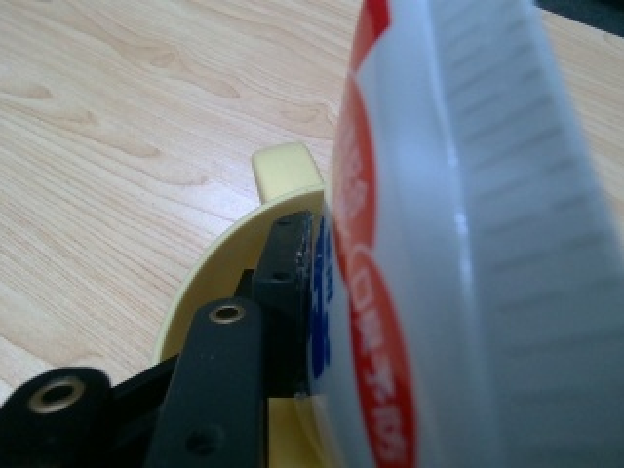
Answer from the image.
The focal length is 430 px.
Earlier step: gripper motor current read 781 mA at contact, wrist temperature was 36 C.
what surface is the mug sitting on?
a light wood-grain tabletop
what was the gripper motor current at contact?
The gripper motor current at contact was 781 mA.
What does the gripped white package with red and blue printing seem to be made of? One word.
Plastic
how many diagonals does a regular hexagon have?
A regular hexagon has nine diagonals.
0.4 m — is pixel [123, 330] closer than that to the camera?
yes
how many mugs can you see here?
just one
